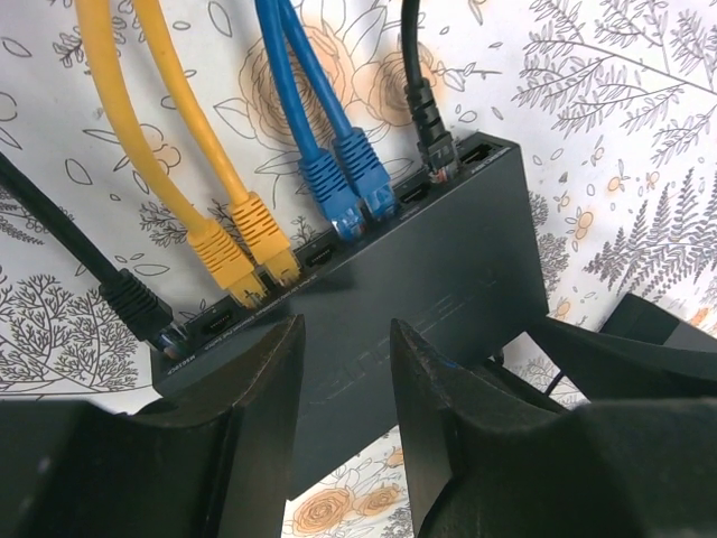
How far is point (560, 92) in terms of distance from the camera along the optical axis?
0.19 meters

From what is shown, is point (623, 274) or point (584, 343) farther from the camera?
point (623, 274)

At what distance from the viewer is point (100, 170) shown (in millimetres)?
134

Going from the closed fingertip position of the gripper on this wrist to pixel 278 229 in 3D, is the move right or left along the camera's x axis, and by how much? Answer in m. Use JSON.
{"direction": "left", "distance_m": 0.022}

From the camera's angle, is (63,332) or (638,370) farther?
(638,370)

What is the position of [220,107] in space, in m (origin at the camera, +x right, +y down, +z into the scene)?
(-0.041, -0.053, 0.139)

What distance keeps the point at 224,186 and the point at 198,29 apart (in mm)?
46

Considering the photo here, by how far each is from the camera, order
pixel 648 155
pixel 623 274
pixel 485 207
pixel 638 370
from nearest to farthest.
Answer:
pixel 485 207 → pixel 638 370 → pixel 648 155 → pixel 623 274

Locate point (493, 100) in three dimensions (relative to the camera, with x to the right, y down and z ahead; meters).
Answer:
(0.060, -0.072, 0.181)

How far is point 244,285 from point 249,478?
0.09 m

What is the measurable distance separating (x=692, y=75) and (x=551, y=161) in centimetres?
9.4

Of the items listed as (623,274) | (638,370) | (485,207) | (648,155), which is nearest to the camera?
(485,207)

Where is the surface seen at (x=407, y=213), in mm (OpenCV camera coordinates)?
(21, -22, 162)

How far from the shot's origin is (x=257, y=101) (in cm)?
14.3

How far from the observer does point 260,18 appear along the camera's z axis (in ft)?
0.40

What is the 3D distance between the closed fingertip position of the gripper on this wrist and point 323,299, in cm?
1.6

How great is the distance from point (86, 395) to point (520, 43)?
0.22 metres

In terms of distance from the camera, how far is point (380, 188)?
6.17 inches

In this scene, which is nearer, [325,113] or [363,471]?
[325,113]

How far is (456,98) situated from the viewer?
17.3 cm

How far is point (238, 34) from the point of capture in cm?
13.2

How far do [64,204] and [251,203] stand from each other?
0.186 ft

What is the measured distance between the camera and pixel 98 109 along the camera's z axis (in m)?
0.13

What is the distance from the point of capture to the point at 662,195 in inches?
10.26

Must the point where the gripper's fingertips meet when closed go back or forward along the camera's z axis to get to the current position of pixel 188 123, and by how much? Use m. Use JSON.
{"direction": "back", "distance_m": 0.024}

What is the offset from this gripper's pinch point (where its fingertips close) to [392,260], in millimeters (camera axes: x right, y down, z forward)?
(17, -23, 15)

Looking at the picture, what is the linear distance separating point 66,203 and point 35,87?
0.03m
